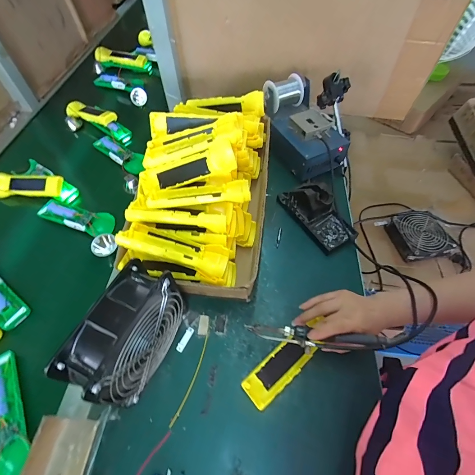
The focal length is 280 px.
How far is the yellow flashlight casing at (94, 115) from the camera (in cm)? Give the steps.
Edges: (66, 106), (116, 120)
Actual size ≈ 13.6 cm
Size in pixels = √((116 − 66)² + (120 − 106)²) = 52 px
Depth = focal length × actual size ÷ size in pixels = 280 × 13.6 ÷ 52 = 73.2 cm
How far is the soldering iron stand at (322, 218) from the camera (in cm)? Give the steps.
Edges: (294, 189), (345, 244)
Actual size ≈ 14.1 cm
Size in pixels = √((345 − 294)² + (244 − 189)²) = 75 px
Depth = focal length × actual size ÷ size in pixels = 280 × 14.1 ÷ 75 = 52.6 cm
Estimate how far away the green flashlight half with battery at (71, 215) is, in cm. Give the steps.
Edges: (37, 211), (114, 230)
Actual size ≈ 15.5 cm
Size in pixels = √((114 − 37)² + (230 − 211)²) = 79 px
Depth = focal length × actual size ÷ size in pixels = 280 × 15.5 ÷ 79 = 54.9 cm
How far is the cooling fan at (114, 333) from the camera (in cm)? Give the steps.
Edges: (168, 272), (87, 401)
Actual size ≈ 19.6 cm
Size in pixels = √((168 − 87)² + (401 − 272)²) = 152 px
Depth = focal length × actual size ÷ size in pixels = 280 × 19.6 ÷ 152 = 36.1 cm
